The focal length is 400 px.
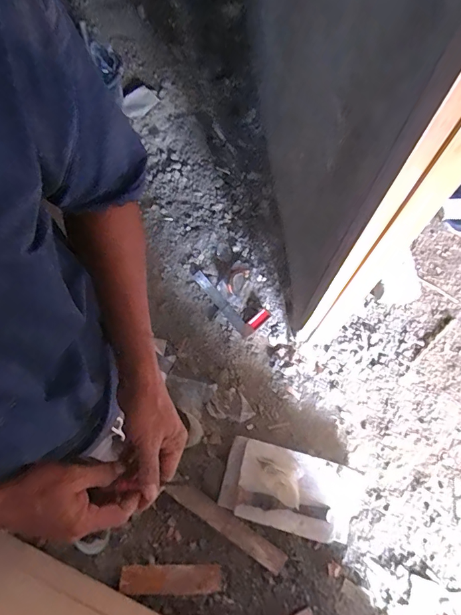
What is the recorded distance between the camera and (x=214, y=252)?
147.0 centimetres

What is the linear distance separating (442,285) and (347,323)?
1.279 feet

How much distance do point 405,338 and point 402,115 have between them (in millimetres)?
925

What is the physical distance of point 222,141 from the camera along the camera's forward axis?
165.0 cm

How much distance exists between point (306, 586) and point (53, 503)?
1.000 meters

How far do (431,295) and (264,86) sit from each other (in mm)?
998

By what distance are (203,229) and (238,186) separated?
0.737ft

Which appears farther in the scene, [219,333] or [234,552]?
[219,333]

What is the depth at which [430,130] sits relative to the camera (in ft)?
1.878

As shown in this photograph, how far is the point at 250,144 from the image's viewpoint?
1.575 m

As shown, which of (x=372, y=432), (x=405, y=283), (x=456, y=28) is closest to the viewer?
(x=456, y=28)

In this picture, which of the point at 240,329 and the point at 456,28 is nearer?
the point at 456,28

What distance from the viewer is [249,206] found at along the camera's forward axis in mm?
1523

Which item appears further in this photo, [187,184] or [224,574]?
[187,184]

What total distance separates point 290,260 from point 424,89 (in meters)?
0.827

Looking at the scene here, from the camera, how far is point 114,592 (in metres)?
1.056

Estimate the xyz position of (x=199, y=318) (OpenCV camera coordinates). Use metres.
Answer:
(-0.109, 0.039, 1.422)

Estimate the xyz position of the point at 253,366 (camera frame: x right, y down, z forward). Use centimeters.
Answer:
(7.7, 19.8, 135.2)

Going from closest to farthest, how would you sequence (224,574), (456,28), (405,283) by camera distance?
1. (456,28)
2. (224,574)
3. (405,283)

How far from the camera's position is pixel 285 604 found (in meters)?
1.108

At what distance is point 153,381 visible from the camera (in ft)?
1.489

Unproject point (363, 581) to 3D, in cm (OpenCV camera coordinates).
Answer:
(36.7, 75.5, 111.6)

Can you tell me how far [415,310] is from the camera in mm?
1414
